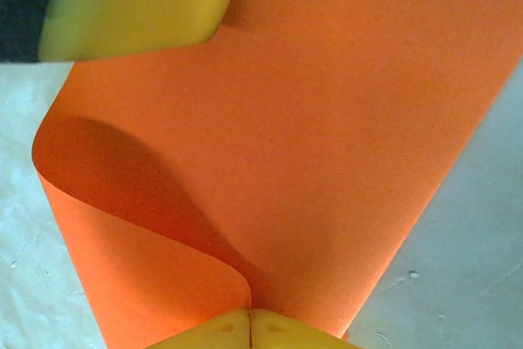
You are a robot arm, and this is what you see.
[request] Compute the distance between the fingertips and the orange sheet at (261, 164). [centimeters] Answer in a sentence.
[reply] The straight-line distance between the gripper tips and the orange sheet at (261, 164) is 4.4 cm.
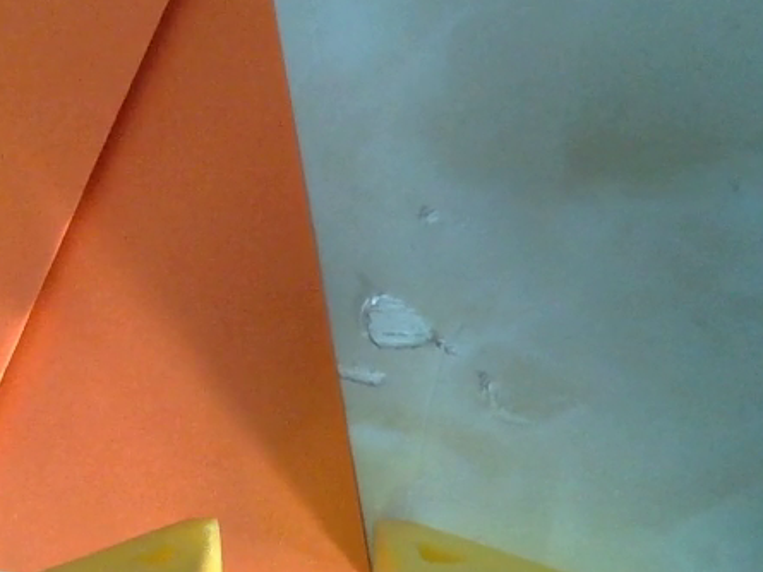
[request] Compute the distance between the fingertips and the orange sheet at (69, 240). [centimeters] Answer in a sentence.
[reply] The straight-line distance between the gripper tips and the orange sheet at (69, 240) is 5.6 cm.
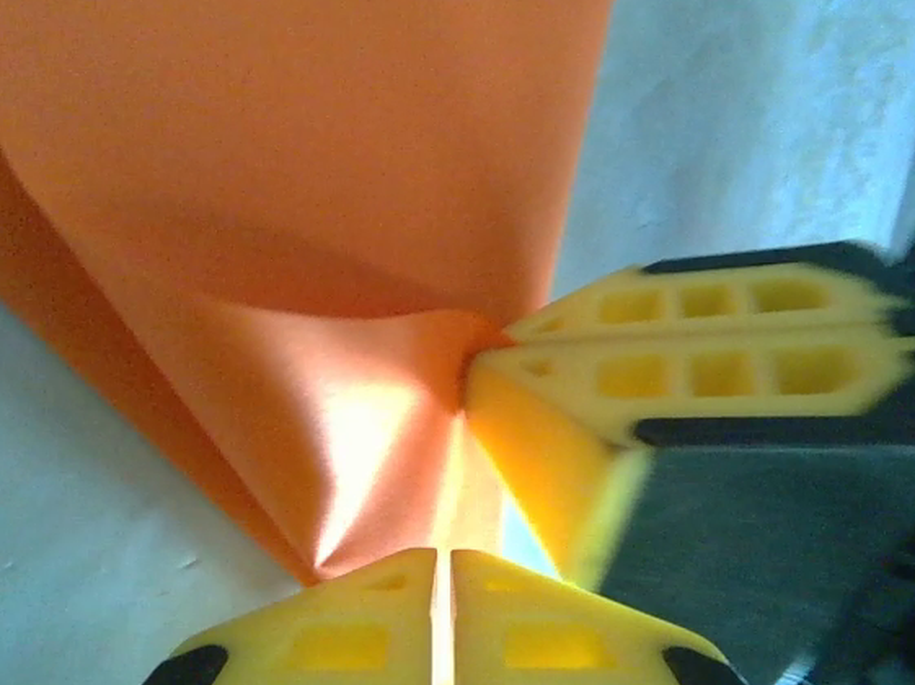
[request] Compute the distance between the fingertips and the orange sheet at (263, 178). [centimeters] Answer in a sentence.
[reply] The straight-line distance between the gripper tips and the orange sheet at (263, 178) is 6.1 cm.
